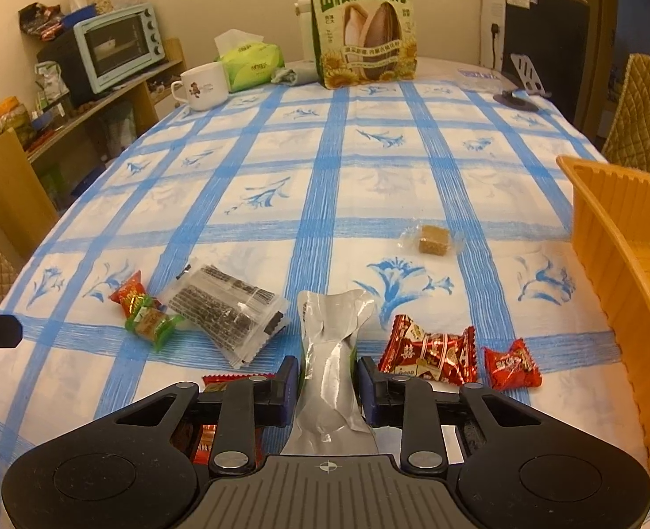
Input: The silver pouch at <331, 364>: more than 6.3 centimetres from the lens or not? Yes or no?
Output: yes
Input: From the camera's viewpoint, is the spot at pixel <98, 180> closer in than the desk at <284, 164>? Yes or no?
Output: no
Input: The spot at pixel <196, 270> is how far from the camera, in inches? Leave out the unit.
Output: 8.7
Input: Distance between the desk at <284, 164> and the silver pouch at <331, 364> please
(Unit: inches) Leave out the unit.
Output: 10.7
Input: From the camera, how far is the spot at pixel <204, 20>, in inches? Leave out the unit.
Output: 40.7
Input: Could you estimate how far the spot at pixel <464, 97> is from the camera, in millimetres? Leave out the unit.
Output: 488
